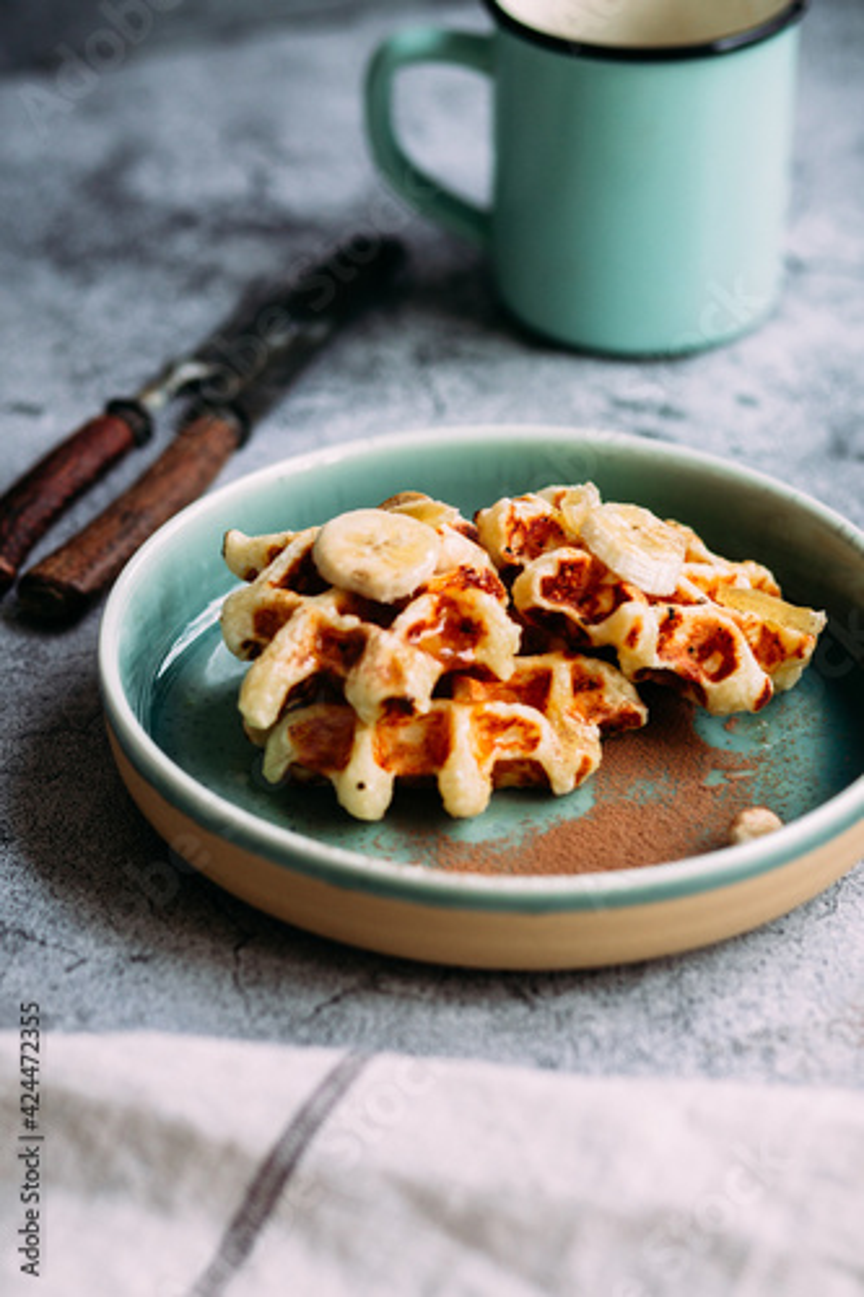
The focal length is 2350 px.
The z-distance from the camera to the belgian waffle at pixel 463,737 is 529mm.
In the real scene, the knife wooden handle at pixel 131,520 and point 611,1106 are separated by 244mm, point to point.
Point 611,1106 has a depth from the camera of 484mm.
